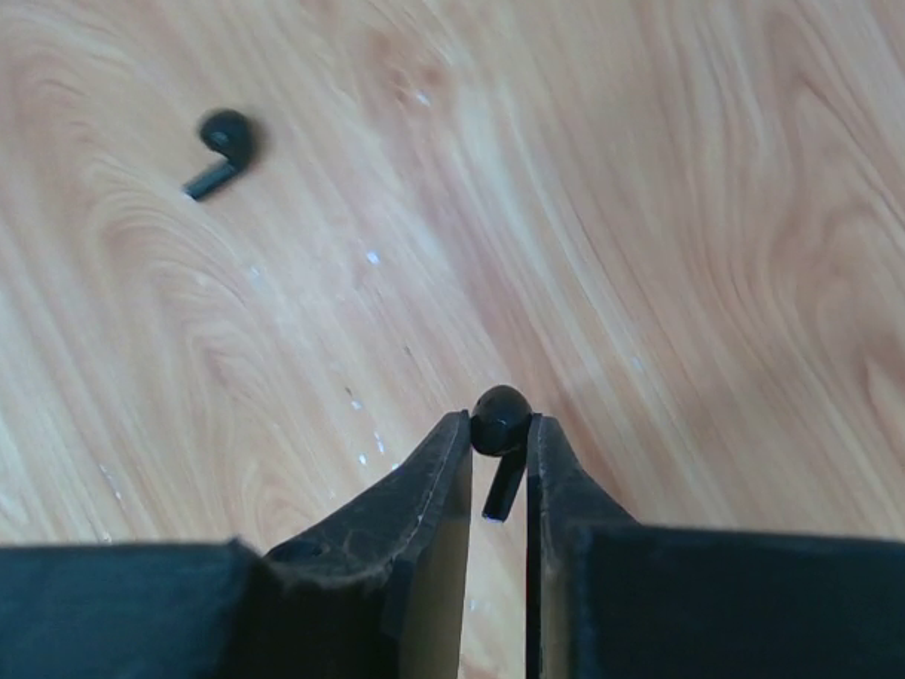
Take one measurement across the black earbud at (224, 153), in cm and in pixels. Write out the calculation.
Actual size ≈ 2.6 cm
Edge pixels: (215, 191), (235, 110)
Size in pixels = √((235 - 215)² + (191 - 110)²) = 83 px
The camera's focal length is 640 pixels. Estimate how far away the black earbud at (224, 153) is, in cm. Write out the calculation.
Distance = focal length × actual size / size in pixels = 640 × 2.6 / 83 = 20.0 cm
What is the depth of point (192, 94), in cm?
20.4
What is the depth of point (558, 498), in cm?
9.2
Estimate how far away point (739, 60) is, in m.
0.188
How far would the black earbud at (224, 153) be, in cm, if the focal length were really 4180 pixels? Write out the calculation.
Distance = focal length × actual size / size in pixels = 4180 × 2.6 / 83 = 130.9 cm
